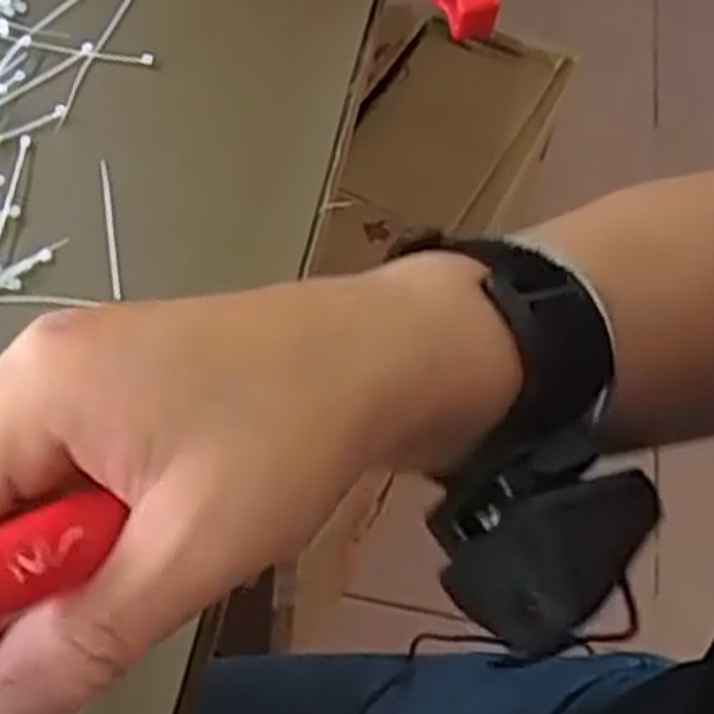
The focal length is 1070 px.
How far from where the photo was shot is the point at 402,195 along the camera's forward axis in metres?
1.182

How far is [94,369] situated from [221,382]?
24 mm

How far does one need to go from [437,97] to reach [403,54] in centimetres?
6.2

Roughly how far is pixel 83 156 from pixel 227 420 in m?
0.273

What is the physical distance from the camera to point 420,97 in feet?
3.567

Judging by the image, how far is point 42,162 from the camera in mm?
435

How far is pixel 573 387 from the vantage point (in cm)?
27.5

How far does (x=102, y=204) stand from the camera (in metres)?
0.427

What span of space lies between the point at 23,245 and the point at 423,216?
0.816 metres

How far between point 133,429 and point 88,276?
21.8cm

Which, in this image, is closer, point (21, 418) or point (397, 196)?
point (21, 418)

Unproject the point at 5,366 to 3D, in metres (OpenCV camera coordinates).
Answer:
(-0.067, 0.002, 0.203)

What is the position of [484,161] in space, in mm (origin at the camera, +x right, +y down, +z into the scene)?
(141, -217, 1177)

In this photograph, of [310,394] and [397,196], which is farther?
[397,196]

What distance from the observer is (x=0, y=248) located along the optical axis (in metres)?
0.417

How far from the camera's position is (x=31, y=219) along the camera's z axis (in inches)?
16.68

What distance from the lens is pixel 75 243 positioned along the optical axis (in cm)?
41.7

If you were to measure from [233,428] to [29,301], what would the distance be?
223 mm

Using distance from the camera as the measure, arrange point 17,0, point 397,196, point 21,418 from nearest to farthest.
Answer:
point 21,418
point 17,0
point 397,196

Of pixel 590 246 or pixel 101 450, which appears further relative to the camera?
pixel 590 246

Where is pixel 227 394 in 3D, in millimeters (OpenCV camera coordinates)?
(-25, 7, 209)

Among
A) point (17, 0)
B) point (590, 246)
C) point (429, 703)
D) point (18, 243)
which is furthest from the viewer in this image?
point (429, 703)

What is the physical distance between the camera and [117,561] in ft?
0.666
